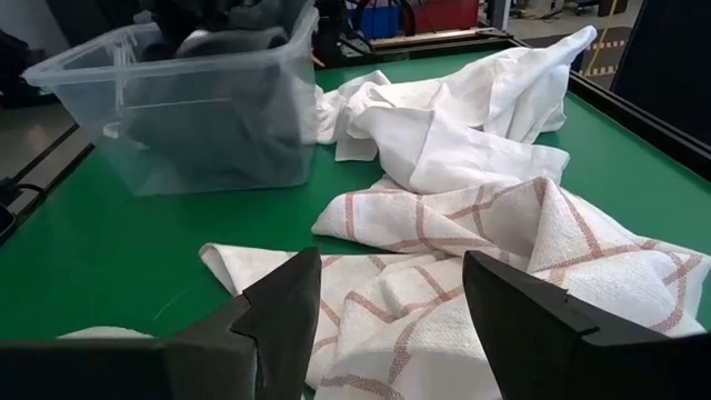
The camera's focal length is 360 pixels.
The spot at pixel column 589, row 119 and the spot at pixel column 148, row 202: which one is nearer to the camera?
spot at pixel column 148, row 202
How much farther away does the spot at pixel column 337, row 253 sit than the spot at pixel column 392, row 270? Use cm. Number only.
4.9
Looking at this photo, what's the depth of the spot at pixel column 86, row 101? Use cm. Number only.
32.2
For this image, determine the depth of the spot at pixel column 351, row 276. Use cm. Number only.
27.4
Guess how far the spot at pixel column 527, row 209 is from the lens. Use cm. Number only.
23.6
